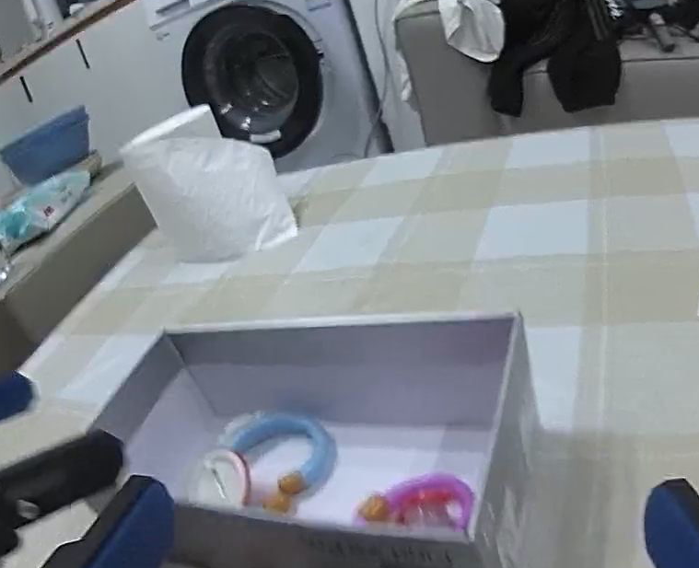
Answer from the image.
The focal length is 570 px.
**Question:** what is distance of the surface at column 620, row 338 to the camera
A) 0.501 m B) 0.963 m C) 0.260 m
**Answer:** C) 0.260 m

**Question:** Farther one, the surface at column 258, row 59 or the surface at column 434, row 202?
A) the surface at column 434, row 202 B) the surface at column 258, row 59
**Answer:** B) the surface at column 258, row 59

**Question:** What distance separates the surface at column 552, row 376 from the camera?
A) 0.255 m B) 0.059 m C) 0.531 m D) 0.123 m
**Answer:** A) 0.255 m

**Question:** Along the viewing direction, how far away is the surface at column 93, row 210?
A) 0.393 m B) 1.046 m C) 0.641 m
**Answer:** C) 0.641 m

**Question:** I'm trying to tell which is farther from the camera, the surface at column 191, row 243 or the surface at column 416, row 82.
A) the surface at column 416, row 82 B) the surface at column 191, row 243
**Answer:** A) the surface at column 416, row 82

